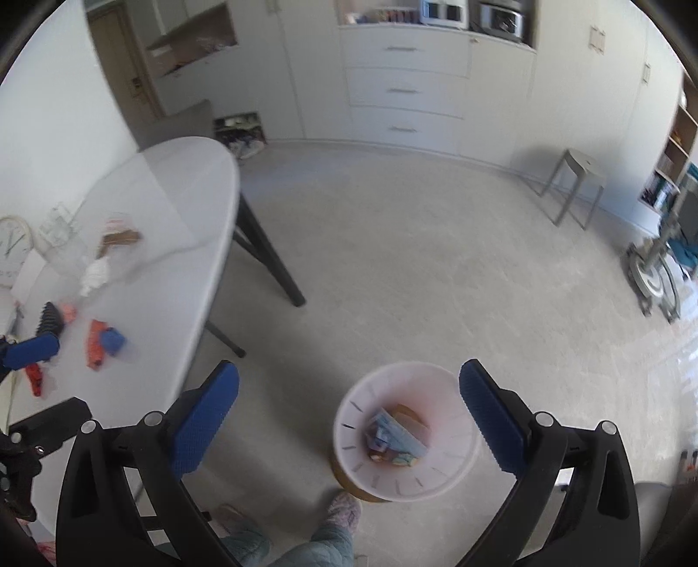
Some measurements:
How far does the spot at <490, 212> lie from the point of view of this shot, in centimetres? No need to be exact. 136 centimetres
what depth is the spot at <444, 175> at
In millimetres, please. 1568 millimetres
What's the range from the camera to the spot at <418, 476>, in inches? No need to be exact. 17 inches
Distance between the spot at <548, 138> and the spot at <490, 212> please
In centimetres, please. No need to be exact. 75 centimetres
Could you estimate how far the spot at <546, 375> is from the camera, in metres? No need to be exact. 0.85 metres
